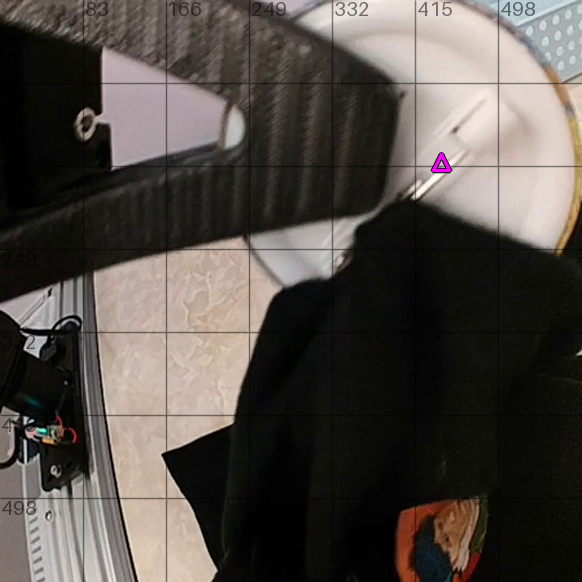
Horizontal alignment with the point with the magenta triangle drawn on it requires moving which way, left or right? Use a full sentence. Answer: Measured against the claw, the point with the magenta triangle drawn on it lies right.
